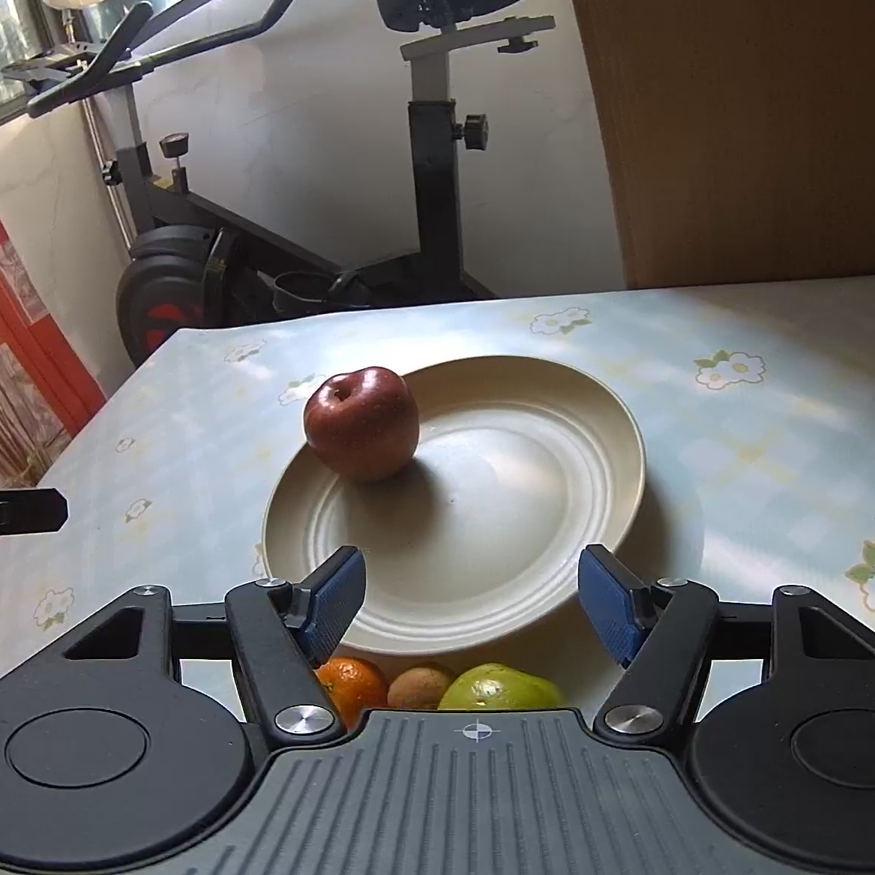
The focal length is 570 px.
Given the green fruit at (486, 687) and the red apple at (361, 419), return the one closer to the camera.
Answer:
The green fruit.
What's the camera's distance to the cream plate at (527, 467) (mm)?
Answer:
~295 millimeters.
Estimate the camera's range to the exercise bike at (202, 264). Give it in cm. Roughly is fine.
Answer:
~90 centimeters.
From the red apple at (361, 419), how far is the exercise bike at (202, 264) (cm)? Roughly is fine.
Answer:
~80 centimeters.
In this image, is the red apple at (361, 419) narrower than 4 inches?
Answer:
Yes.
